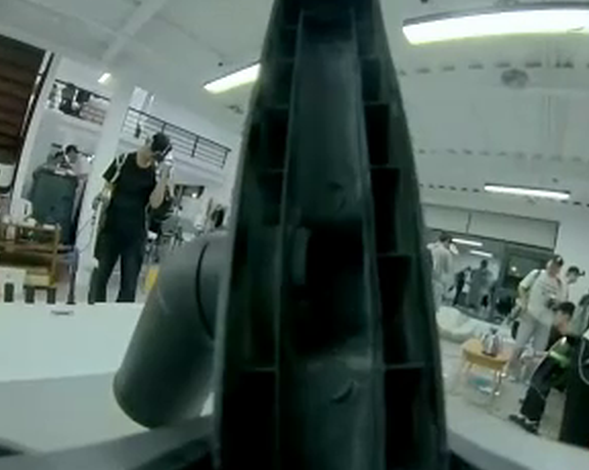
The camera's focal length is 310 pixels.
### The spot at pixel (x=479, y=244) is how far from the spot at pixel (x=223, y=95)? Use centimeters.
457

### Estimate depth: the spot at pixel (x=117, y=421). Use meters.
0.92

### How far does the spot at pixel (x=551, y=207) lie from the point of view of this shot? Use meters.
3.84

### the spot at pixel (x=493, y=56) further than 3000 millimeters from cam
nope

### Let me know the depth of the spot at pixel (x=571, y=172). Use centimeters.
306

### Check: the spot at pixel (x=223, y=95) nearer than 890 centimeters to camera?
yep

